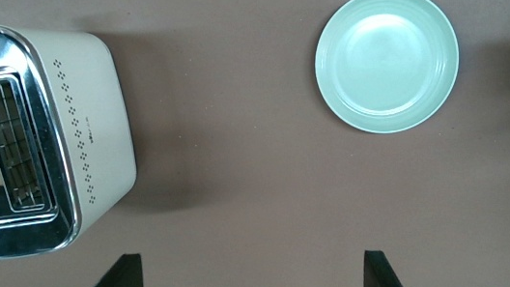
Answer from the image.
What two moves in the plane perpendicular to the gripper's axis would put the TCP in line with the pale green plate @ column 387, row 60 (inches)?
right by 6.5 inches, up by 4.4 inches
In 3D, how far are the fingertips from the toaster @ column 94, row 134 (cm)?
35.4 centimetres
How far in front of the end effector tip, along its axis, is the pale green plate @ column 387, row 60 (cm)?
37.9 centimetres
